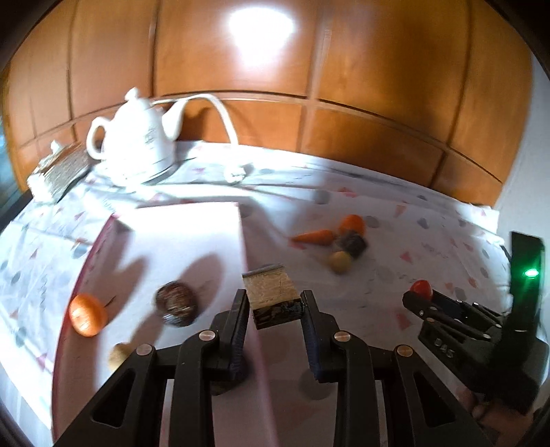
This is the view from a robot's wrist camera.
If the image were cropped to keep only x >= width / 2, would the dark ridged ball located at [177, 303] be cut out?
yes
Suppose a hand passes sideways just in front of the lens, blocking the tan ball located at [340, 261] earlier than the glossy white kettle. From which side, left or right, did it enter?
right
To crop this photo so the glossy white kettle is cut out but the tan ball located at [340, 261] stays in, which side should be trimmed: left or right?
left
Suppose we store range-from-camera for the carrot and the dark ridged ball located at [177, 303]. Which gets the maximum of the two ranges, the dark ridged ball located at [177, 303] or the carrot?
the carrot
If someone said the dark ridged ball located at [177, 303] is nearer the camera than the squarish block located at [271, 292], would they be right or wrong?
wrong
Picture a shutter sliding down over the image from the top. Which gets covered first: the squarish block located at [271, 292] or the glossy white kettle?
the glossy white kettle
